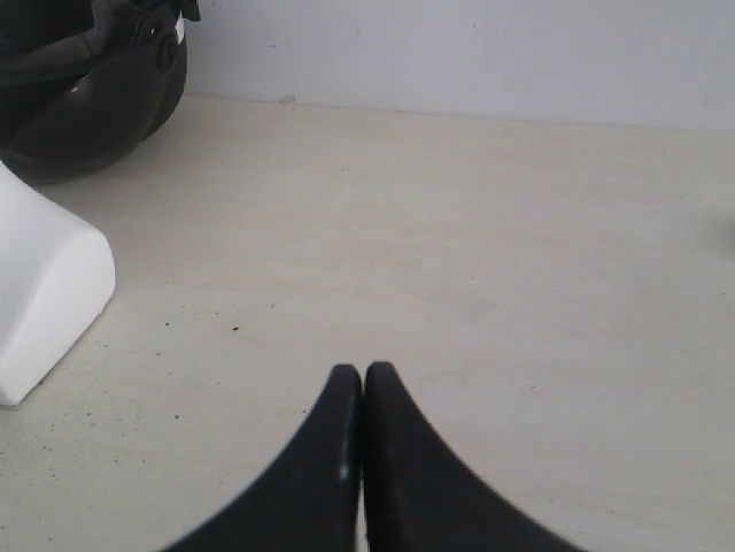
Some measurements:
Has the surface at (581,403) got more than 0.73m of space between it and the camera?
=> no
In three-dimensional space, how far apart are the surface at (726,68) and the surface at (318,43)? Round it.
=> 0.42m
How far does the surface at (318,43) lie from the point of view of this shot? Round it.
=> 0.63m
How far from the camera would you say the surface at (92,459) is? Round it.
=> 0.30m
More than 1m between the camera and the surface at (726,68)?
=> no
Kindly provide the distance between the surface at (160,107) and the surface at (581,403). Round it.
=> 0.42m
How far back is the surface at (302,24) relative to the surface at (160,107), as seen by the camera? Round it.
=> 0.11m
